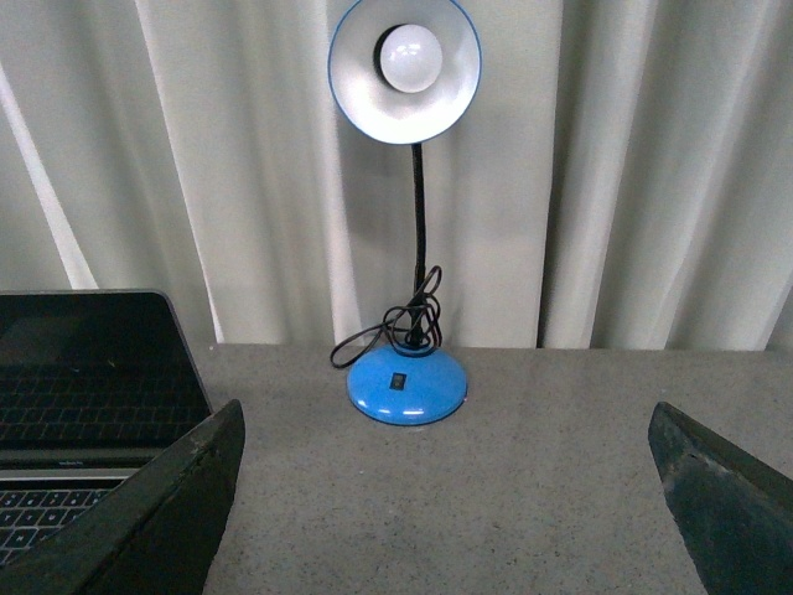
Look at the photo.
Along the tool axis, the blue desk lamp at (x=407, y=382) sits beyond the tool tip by 35.0 cm.
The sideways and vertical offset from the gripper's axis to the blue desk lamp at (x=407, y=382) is 0.2 cm to the right and 27.6 cm down.
